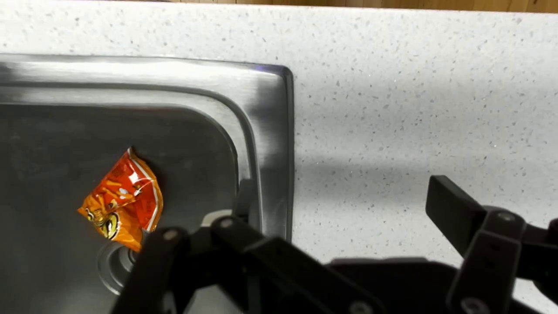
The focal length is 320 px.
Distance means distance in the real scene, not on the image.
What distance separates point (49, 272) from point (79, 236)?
8.8cm

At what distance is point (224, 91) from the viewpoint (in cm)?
25.4

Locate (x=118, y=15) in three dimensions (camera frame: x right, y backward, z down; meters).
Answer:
(-0.121, -0.236, -0.102)

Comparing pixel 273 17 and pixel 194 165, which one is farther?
pixel 194 165

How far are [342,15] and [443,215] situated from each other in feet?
0.530

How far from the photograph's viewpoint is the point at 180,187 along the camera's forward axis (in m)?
0.430

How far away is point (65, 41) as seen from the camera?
242 mm

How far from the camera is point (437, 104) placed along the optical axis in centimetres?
26.0

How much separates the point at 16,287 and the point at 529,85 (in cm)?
69.7

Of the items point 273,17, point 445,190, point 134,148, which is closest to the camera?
point 445,190

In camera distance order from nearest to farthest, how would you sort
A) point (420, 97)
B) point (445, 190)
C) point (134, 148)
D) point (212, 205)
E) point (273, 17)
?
point (445, 190) → point (273, 17) → point (420, 97) → point (134, 148) → point (212, 205)

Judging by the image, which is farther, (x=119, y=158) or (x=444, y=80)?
(x=119, y=158)

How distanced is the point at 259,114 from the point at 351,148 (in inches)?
3.30

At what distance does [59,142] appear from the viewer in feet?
1.338

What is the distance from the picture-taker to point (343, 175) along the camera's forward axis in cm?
28.3

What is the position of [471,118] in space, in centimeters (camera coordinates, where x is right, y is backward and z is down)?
(15.7, -26.4, -2.9)

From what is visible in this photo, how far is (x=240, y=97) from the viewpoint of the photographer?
25.6cm

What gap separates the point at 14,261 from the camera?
18.54 inches

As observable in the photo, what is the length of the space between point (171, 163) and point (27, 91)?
0.597 feet

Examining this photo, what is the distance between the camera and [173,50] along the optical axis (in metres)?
0.245

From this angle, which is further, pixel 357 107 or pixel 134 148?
pixel 134 148

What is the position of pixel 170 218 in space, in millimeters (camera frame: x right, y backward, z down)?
(-158, -449, 92)

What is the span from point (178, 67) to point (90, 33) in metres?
0.068
